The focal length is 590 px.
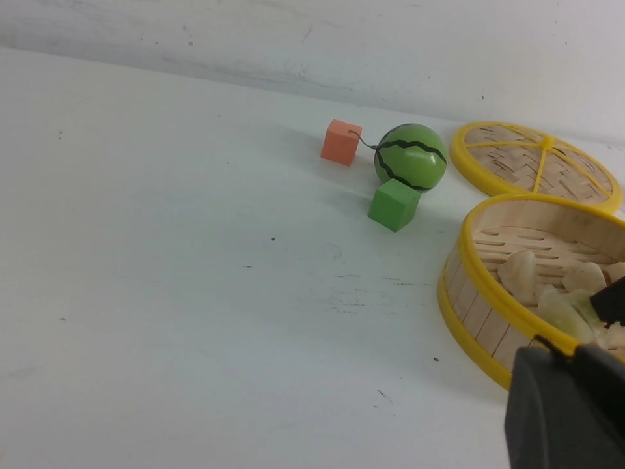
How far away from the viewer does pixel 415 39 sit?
2.589 ft

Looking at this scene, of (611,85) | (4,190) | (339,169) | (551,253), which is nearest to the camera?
(4,190)

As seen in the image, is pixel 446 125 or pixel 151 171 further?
pixel 446 125

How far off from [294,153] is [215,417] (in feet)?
1.221

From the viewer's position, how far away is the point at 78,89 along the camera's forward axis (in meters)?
0.695

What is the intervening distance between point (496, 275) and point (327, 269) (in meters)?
0.146

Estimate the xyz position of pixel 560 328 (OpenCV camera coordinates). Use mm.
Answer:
(190, 72, 443)

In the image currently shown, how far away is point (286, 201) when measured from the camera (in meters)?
0.591

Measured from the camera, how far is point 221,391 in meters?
0.388

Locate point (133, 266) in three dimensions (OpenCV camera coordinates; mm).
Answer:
(-141, 25, 469)

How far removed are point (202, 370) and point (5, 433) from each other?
118 millimetres

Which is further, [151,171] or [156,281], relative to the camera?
[151,171]

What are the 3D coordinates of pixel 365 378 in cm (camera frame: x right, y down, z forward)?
(3.8, 10.4, 42.1)

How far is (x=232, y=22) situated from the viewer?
2.515 feet

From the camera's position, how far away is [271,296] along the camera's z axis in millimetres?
472

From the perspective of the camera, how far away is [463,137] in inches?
30.10

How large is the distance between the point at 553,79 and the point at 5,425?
0.786 metres

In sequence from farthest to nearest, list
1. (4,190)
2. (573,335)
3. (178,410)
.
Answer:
(4,190) → (573,335) → (178,410)

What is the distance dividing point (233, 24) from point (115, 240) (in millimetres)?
396

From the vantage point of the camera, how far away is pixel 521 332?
1.361 feet

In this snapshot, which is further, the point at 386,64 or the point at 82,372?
the point at 386,64

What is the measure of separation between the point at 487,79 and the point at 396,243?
1.252 feet

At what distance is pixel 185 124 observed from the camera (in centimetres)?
67.9
